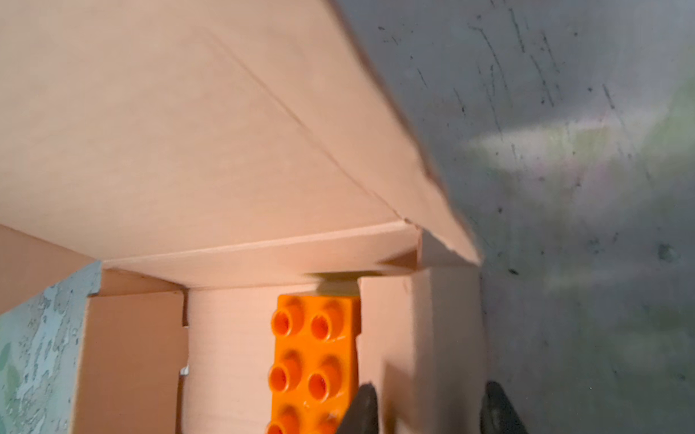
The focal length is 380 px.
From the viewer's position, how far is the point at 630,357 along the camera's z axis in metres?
0.093

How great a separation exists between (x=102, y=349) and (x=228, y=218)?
0.330 feet

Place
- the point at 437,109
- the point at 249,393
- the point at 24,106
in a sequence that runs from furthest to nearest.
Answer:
the point at 249,393 → the point at 437,109 → the point at 24,106

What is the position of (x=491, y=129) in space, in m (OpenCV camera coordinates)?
(0.050, -0.028, 0.125)

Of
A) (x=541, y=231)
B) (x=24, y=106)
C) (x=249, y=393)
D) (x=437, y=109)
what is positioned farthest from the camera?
(x=249, y=393)

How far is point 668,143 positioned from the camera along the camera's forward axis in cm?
9.0

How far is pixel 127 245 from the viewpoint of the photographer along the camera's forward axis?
0.153 metres

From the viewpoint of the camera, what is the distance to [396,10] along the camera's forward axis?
0.158 m

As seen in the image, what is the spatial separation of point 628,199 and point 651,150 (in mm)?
14

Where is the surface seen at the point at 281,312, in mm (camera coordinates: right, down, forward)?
(-20, 29, 139)

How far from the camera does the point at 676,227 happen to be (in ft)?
0.290

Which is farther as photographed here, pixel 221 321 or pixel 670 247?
pixel 221 321

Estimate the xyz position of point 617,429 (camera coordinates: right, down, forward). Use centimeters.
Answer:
(7.1, 5.3, 9.4)

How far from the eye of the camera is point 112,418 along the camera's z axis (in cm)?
17.8

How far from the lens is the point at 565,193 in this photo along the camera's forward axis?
0.352ft

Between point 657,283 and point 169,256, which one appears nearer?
point 657,283

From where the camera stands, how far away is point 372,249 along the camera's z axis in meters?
0.113

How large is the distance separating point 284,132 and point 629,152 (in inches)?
3.76

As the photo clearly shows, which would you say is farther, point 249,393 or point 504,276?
point 249,393

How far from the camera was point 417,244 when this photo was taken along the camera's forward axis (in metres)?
0.097

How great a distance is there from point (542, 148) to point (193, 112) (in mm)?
98

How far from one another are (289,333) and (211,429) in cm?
7.9

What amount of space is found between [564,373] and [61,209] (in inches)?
5.86
